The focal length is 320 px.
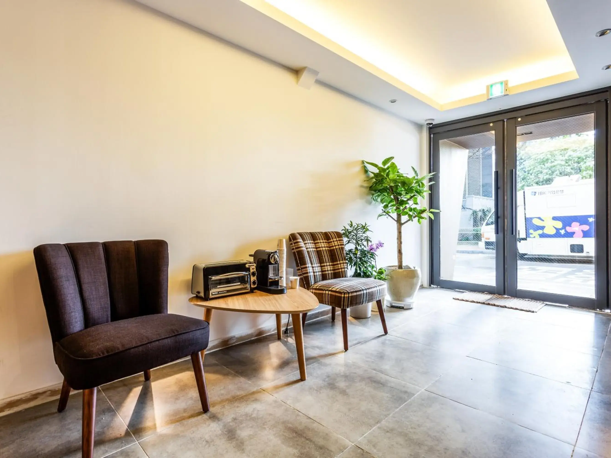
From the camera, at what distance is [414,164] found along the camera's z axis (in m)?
5.04

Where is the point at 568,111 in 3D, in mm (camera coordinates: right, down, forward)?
(3201, -1436, 3987)

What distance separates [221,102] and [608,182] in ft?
14.1

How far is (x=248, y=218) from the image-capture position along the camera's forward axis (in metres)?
2.86

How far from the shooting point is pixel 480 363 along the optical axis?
7.81ft

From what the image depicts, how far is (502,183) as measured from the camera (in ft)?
14.6

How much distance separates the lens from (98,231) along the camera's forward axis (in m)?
2.06

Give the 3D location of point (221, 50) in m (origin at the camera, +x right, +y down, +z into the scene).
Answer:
(-0.71, -1.51, 2.70)

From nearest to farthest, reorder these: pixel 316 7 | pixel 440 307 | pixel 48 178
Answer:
pixel 48 178, pixel 316 7, pixel 440 307

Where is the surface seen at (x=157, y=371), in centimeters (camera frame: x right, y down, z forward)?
(-105, 100, 224)

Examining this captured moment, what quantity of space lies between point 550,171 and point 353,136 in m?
2.54

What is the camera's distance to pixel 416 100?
411 centimetres

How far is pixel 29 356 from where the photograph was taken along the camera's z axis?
5.97ft

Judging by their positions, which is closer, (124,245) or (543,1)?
(124,245)

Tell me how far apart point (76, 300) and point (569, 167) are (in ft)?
16.9

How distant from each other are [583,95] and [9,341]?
581 centimetres

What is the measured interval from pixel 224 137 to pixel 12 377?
2.10 m

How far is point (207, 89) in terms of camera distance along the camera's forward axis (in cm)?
260

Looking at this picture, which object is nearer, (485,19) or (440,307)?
(485,19)

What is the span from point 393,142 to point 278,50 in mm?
2315

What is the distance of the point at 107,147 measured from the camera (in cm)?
210

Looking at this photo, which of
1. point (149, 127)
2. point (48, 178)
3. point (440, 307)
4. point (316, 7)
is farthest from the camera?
point (440, 307)
